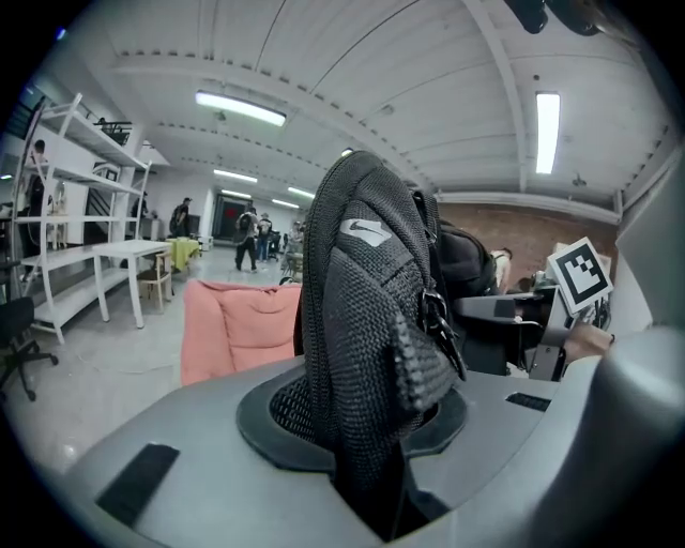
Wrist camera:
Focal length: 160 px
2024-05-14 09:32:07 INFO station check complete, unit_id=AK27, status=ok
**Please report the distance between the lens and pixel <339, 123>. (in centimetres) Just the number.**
176

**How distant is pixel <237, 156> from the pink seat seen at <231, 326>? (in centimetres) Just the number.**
486

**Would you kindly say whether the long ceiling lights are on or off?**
The long ceiling lights are on.

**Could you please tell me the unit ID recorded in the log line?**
The unit ID recorded in the log line is AK27.

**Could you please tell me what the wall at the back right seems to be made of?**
Brick, it seems

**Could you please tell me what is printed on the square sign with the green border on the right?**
Its border is white, around a black-and-white marker pattern

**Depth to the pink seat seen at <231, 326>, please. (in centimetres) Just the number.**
48

